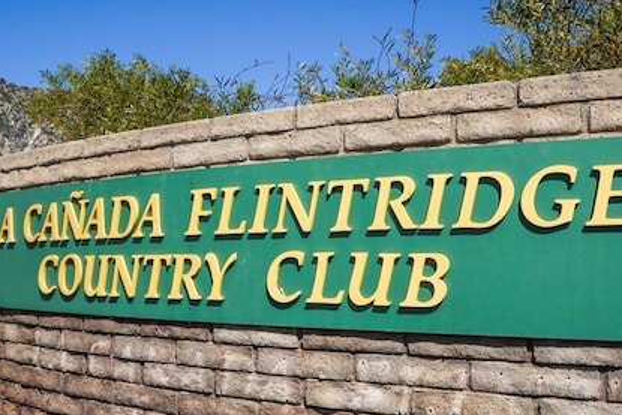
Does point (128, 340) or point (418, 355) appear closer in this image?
point (418, 355)

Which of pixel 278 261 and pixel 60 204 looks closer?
pixel 278 261

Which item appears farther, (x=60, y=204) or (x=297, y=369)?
(x=60, y=204)

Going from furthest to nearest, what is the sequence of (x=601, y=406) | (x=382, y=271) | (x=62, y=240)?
1. (x=62, y=240)
2. (x=382, y=271)
3. (x=601, y=406)

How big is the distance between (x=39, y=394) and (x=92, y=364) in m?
0.77

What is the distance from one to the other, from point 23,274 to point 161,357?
170cm

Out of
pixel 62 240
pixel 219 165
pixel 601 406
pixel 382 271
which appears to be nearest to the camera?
pixel 601 406

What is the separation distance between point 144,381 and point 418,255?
2.14 m

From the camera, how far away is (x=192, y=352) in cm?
392

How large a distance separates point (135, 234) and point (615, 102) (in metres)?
3.03

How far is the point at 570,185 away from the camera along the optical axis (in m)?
2.79

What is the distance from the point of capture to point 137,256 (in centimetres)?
423

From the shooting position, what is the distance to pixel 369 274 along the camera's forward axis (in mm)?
3255

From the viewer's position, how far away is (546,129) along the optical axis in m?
2.92

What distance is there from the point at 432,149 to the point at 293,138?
0.87 meters

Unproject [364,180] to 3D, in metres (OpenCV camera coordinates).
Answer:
(0.29, -0.14, 3.30)

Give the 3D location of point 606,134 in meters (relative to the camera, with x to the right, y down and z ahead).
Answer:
(1.36, -0.34, 2.78)

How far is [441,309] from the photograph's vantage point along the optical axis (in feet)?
9.98

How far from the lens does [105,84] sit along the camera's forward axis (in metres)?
9.24

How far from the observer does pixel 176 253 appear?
4.02 metres

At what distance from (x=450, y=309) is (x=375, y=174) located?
2.64 ft

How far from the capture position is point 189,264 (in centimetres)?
394

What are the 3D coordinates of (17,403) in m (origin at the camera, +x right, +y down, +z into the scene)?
(-2.37, 1.59, 5.11)
